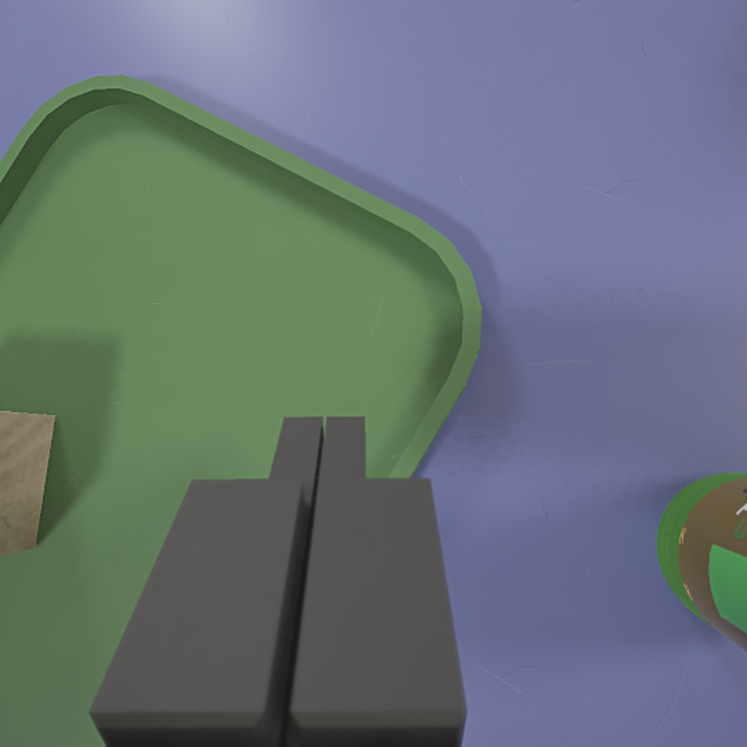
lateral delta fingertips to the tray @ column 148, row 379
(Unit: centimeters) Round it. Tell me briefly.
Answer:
Estimate: 7 cm left.
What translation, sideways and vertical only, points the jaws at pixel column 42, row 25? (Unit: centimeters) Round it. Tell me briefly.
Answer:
Translate 13 cm left and 9 cm up.
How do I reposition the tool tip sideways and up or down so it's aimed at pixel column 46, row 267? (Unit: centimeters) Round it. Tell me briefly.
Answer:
It needs 11 cm left and 1 cm up.
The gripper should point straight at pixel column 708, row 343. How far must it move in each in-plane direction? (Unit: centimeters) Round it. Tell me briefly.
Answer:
The move is 11 cm right and 1 cm up.
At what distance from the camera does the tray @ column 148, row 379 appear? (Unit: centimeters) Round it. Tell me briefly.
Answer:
About 18 cm.
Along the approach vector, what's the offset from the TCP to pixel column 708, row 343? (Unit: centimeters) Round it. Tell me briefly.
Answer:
Roughly 4 cm.
